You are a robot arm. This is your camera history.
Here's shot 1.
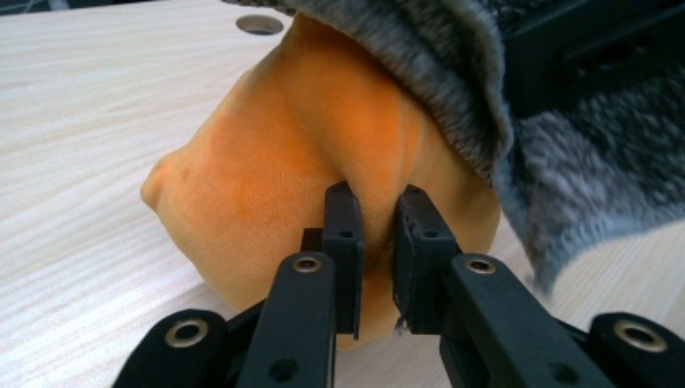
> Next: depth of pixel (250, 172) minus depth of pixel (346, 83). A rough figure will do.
2cm.
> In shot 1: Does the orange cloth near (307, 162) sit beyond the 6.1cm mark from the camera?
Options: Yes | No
Yes
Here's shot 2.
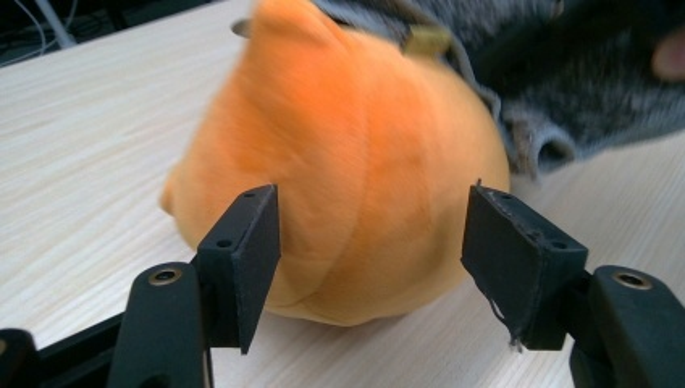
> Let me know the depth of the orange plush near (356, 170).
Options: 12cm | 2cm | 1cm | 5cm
12cm
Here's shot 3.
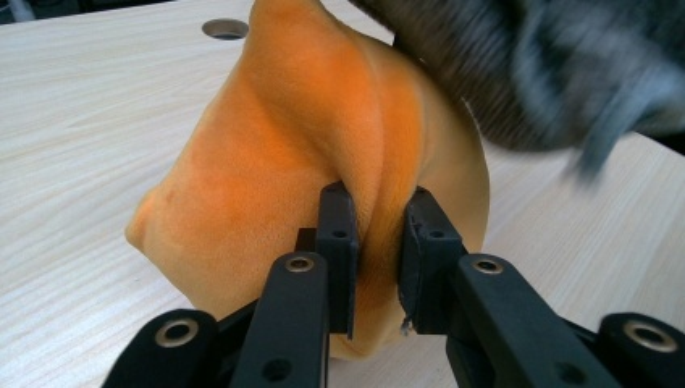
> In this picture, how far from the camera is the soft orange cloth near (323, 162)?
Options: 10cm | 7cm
10cm
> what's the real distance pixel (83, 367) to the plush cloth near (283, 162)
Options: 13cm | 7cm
13cm
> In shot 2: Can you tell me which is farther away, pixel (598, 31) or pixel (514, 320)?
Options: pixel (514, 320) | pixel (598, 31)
pixel (598, 31)
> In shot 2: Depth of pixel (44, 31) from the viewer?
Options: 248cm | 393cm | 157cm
157cm
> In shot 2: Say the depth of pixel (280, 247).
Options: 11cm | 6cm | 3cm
11cm
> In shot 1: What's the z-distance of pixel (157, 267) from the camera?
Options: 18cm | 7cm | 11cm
18cm
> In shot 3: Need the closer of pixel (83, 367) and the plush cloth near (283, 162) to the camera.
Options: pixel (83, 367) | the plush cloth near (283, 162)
the plush cloth near (283, 162)
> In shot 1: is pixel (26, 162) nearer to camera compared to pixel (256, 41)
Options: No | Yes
Yes
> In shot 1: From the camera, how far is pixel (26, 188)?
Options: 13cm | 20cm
20cm
